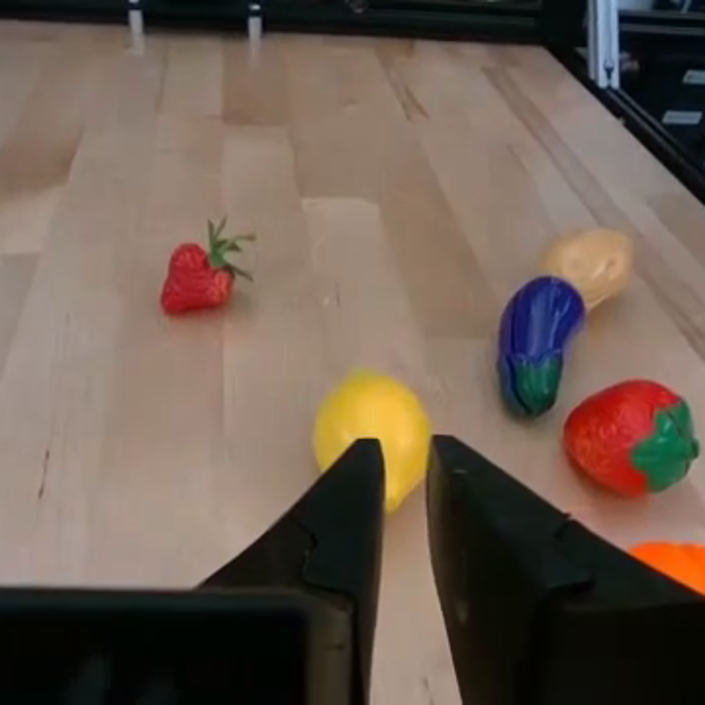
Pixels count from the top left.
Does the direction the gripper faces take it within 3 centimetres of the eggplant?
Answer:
No.
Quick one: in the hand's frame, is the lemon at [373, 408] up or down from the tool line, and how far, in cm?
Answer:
Down by 3.6 centimetres.
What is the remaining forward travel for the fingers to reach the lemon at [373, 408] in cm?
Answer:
10.4 centimetres.
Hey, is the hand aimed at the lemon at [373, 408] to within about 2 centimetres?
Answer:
No.
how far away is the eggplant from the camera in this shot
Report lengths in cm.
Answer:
28.0 centimetres.
